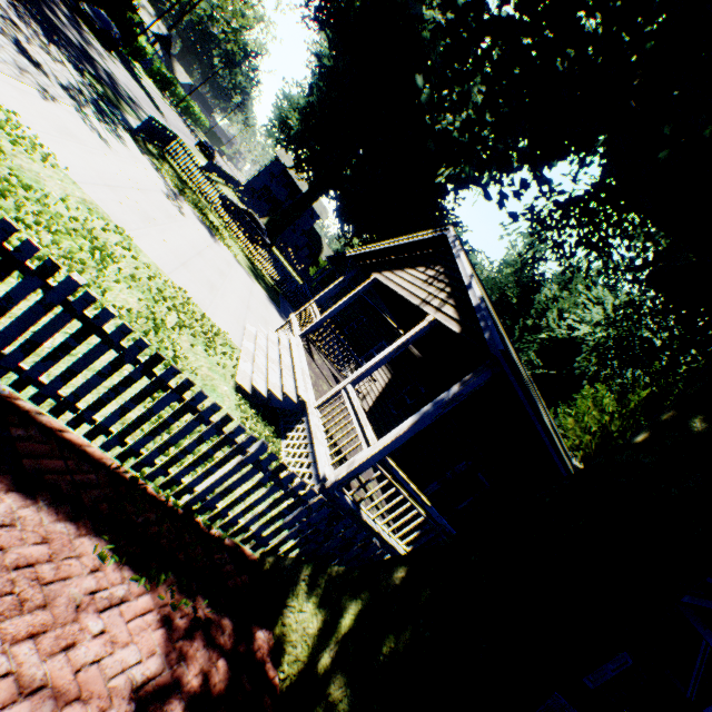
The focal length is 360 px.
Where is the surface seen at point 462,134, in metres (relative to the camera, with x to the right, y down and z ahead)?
(1.48, -3.10, 4.97)

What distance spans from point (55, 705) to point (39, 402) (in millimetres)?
2445

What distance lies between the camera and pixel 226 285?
13.1 metres

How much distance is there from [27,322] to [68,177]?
6407 millimetres

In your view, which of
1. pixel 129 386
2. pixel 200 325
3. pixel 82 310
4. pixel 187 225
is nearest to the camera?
pixel 82 310

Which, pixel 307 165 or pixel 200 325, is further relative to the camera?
pixel 307 165

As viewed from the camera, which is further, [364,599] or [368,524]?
[368,524]

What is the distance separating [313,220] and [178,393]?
5596 centimetres

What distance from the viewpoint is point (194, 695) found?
308cm

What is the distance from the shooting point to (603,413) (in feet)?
52.5

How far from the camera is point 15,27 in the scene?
11031mm

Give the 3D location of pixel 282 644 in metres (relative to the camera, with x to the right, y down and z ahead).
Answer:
(-0.86, 3.35, 4.13)

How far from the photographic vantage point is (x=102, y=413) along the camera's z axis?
166 inches

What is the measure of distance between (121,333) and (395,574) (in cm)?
387

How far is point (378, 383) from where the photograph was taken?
55.4ft

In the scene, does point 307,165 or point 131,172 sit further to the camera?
point 307,165

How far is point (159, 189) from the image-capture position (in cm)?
1377

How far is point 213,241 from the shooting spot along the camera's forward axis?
16.0 metres

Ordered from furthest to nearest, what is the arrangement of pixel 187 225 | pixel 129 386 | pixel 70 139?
1. pixel 187 225
2. pixel 70 139
3. pixel 129 386

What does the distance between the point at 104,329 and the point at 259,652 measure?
3.82 m

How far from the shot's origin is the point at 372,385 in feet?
56.0

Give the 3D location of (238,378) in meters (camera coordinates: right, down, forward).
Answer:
(-2.62, 0.51, 7.95)

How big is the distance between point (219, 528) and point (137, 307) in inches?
168
